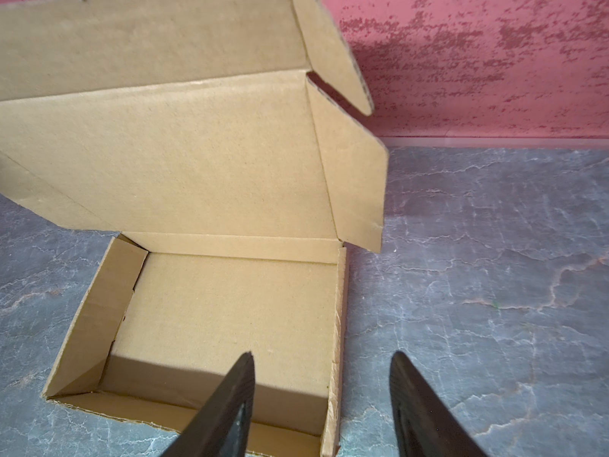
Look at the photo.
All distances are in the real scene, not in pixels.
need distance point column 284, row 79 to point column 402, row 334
roughly 238 millimeters
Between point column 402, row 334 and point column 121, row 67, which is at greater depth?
Point column 402, row 334 is deeper.
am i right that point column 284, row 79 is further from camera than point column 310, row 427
no
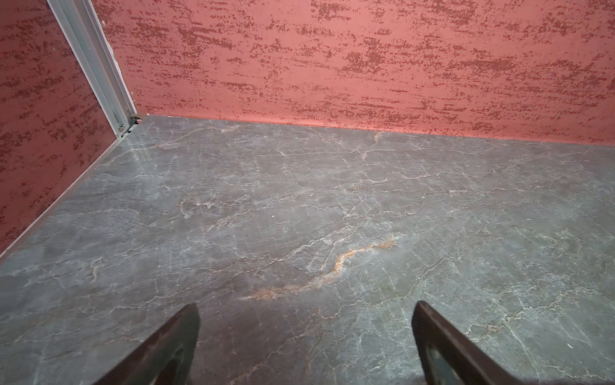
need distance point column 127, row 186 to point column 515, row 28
roughly 629 millimeters
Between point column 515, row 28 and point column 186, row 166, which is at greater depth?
Point column 515, row 28 is deeper.
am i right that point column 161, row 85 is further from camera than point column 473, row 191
yes
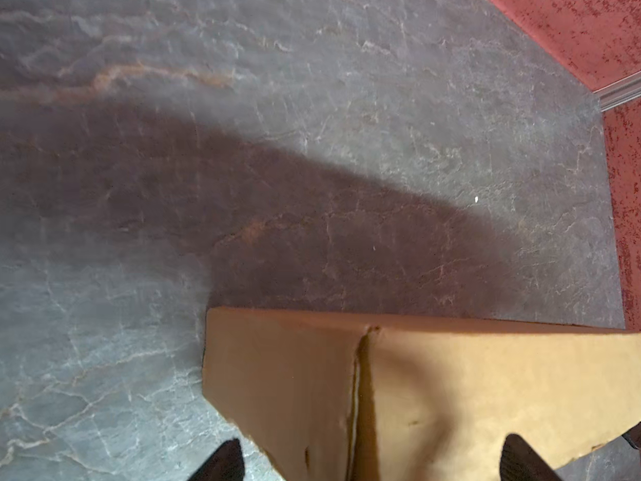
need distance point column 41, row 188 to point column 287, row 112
roughly 157 millimeters
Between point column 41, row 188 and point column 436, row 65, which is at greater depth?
Point column 436, row 65 is deeper.
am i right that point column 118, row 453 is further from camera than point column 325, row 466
yes
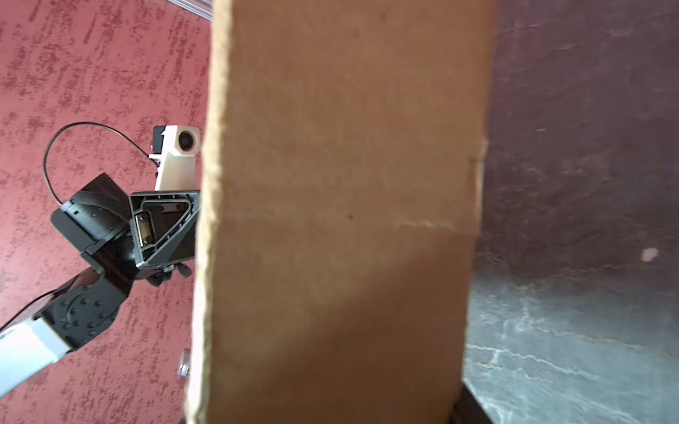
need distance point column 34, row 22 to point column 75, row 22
roughly 64 millimeters
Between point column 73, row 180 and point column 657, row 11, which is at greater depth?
Point column 73, row 180 is deeper.
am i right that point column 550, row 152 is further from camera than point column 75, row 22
no
